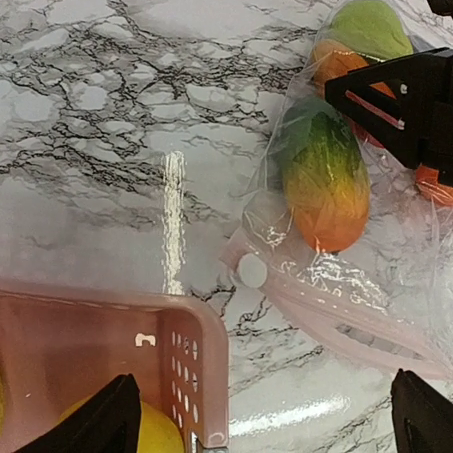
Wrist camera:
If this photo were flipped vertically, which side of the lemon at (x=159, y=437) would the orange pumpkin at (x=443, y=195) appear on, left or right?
right
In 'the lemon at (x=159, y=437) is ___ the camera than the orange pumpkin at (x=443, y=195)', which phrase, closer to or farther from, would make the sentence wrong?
farther from
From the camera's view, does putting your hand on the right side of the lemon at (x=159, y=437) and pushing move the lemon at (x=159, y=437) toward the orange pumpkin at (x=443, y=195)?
no
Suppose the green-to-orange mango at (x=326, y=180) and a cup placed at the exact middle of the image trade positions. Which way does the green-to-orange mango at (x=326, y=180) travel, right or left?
left
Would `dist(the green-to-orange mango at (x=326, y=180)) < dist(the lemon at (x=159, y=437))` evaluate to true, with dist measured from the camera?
no
